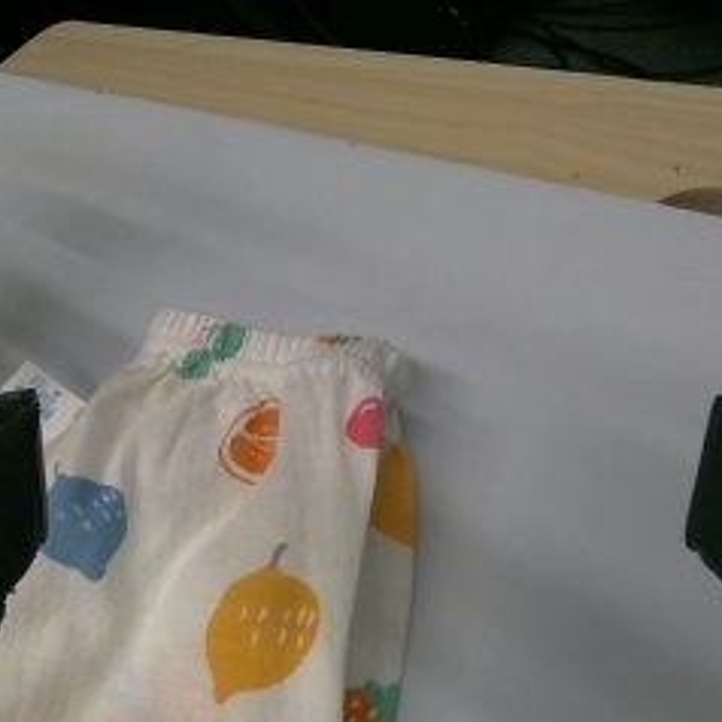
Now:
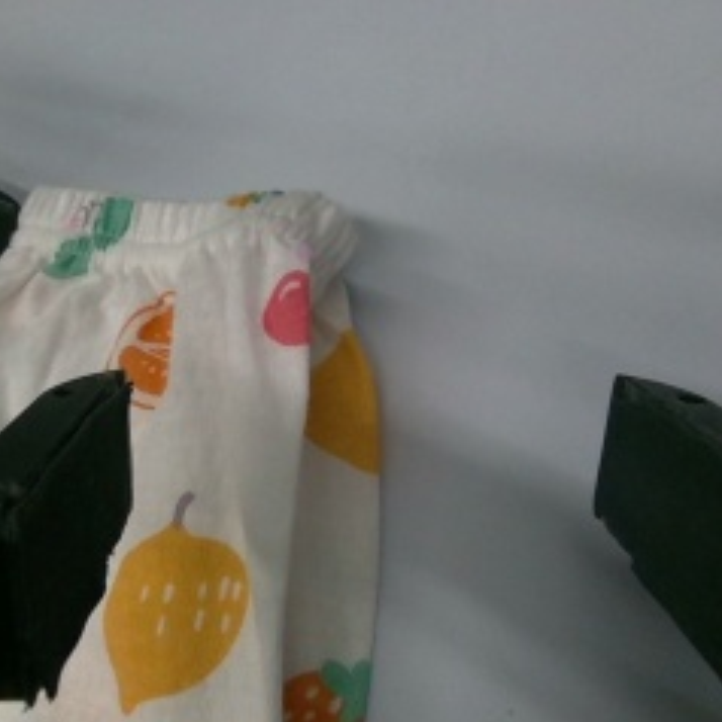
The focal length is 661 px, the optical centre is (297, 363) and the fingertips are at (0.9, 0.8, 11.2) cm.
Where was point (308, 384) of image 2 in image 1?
[376, 477]
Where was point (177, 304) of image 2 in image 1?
[281, 409]
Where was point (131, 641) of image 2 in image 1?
[229, 649]
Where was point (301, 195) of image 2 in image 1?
[375, 342]
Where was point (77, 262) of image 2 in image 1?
[199, 368]
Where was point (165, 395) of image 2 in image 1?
[268, 473]
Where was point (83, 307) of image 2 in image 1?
[202, 402]
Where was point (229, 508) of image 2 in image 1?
[310, 557]
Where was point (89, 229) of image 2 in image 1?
[210, 344]
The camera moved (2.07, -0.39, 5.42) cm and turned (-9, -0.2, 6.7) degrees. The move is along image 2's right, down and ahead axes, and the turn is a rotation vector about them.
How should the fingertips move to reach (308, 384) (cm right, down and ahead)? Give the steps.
In image 1: (376, 477)
Lens distortion: small
Without the rotation = (376, 477) rotated by (9, 0.2, -6.7) degrees = (384, 362)
Shift in x = 384 − 308 = 76 px
Pixels from centre = 384 − 297 = 87 px
Depth = (focal length × move right − pixels from centre × move ahead) ÷ shift = (661 × 2.07 − 87 × 5.42) ÷ 76 = (1368.27 − 471.54) ÷ 76 = 896.73 ÷ 76 = 11.8 cm
Right of the camera = (x − centre x) × depth ÷ focal length = (308 − 297) × 11.8 ÷ 661 = 0.2 cm
Down from the camera = (y − centre y) × depth ÷ focal length = (384 − 363) × 11.8 ÷ 661 = 0.4 cm
From the fingertips = (right, down, depth) − fingertips = (0.2, 0.4, 11.8) − (0.9, 0.8, 11.2) = (-0.7, -0.4, 0.6) cm
Between the fingers? maybe
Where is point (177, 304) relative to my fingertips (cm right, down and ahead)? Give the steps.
In image 1: (281, 409)
Lens distortion: small
Without the rotation = (281, 409) rotated by (9, 0.2, -6.7) degrees = (283, 307)
Shift in x = 283 − 177 = 106 px
Pixels from centre = 283 − 297 = -14 px
Depth = (focal length × move right − pixels from centre × move ahead) ÷ shift = (661 × 2.07 − (-14) × 5.42) ÷ 106 = (1368.27 − (-75.88)) ÷ 106 = 1444.15 ÷ 106 = 13.6 cm
Right of the camera = (x − centre x) × depth ÷ focal length = (177 − 297) × 13.6 ÷ 661 = -2.5 cm
Down from the camera = (y − centre y) × depth ÷ focal length = (304 − 363) × 13.6 ÷ 661 = -1.2 cm
From the fingertips = (right, down, depth) − fingertips = (-2.5, -1.2, 13.6) − (0.9, 0.8, 11.2) = (-3.4, -2.0, 2.4) cm
Between the fingers? no
